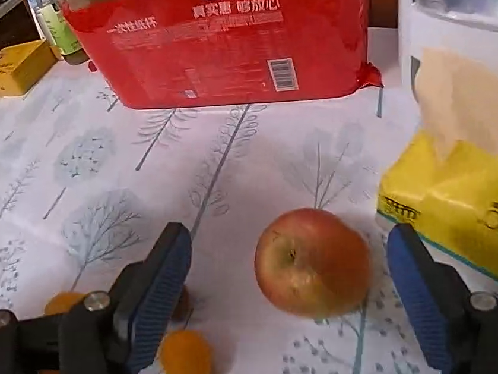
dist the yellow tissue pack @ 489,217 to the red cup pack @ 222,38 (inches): 10
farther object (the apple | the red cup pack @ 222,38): red cup pack
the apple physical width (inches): 3
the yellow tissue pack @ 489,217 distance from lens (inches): 7
